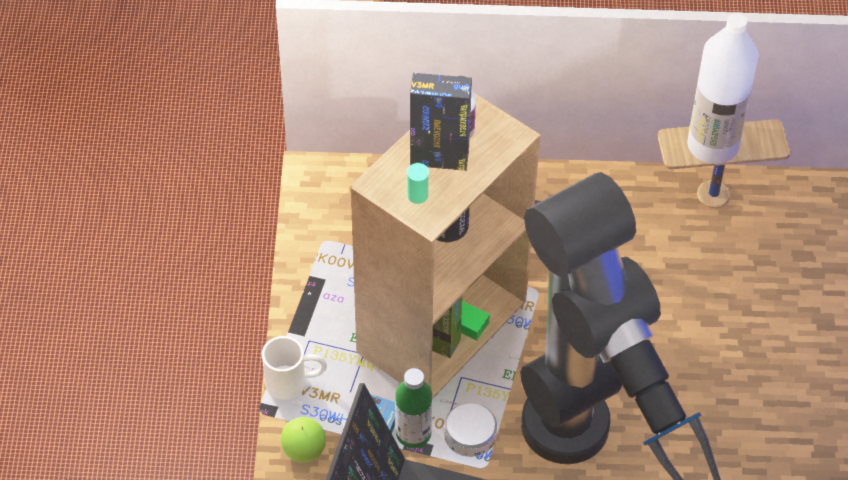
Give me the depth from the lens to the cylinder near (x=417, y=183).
about 9.9 feet
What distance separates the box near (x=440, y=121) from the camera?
about 9.9 feet
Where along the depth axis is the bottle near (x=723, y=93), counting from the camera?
about 11.0 feet
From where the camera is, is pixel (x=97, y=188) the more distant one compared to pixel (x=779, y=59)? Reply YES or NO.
YES
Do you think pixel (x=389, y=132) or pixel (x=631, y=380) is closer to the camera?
pixel (x=631, y=380)
